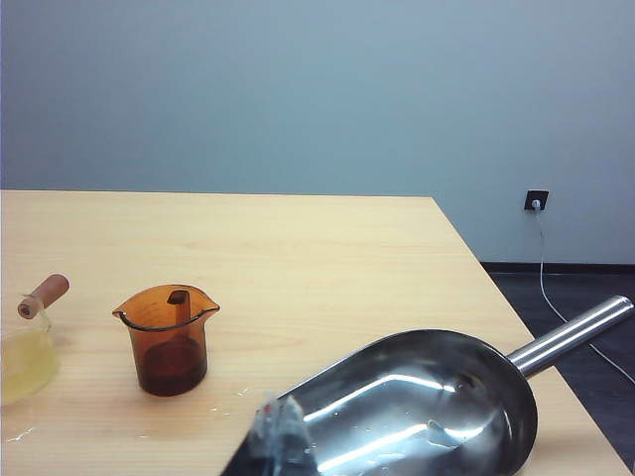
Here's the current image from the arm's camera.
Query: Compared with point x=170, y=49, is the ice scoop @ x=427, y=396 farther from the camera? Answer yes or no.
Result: no
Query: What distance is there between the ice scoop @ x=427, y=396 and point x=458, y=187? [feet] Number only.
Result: 5.8
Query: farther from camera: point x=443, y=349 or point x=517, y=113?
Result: point x=517, y=113
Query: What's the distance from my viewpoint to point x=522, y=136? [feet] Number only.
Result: 6.2
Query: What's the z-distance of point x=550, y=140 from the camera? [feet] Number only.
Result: 6.3
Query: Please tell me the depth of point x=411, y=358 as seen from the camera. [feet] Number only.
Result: 1.0
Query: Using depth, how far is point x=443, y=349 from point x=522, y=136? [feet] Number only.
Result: 5.9
